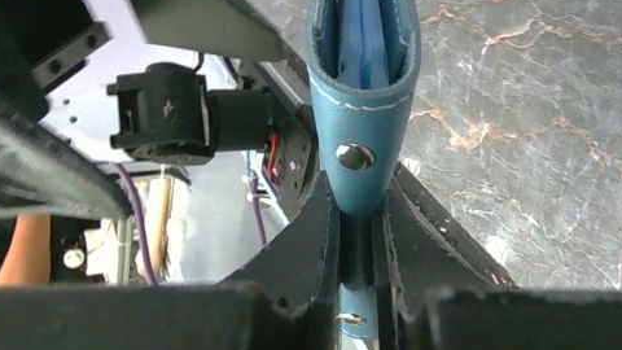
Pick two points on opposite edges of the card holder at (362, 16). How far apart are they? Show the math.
Real size ≈ 1.9 cm
Edges: (307, 52), (419, 52)
Size in the image = 419 − 307 = 112 px
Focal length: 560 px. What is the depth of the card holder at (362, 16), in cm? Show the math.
Depth = focal length × real size / size in the image = 560 × 1.9 / 112 = 9.5 cm
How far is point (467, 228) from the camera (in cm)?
34.0
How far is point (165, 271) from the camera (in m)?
1.065
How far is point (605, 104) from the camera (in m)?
0.257
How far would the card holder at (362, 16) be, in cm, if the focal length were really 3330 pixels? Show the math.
Depth = focal length × real size / size in the image = 3330 × 1.9 / 112 = 56.5 cm
